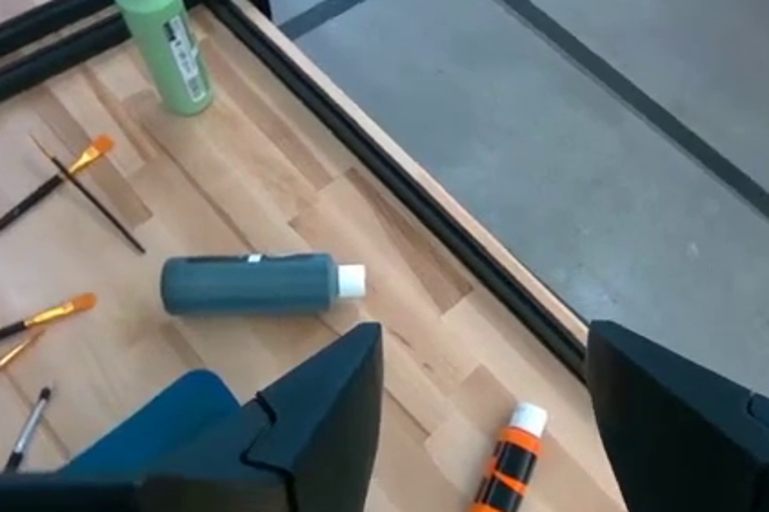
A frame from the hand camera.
**Question:** How much does the wrist need to advance for the fingertips to be even with the orange-and-black paint bottle?
A: 266 millimeters
B: 165 millimeters
**Answer:** A: 266 millimeters

**Question:** To line the hand up with the orange-and-black paint bottle, how far left or right, and how far up or down?
A: left by 38 millimeters, down by 262 millimeters
B: right by 38 millimeters, up by 262 millimeters
C: right by 38 millimeters, down by 262 millimeters
D: left by 38 millimeters, up by 262 millimeters
**Answer:** C: right by 38 millimeters, down by 262 millimeters

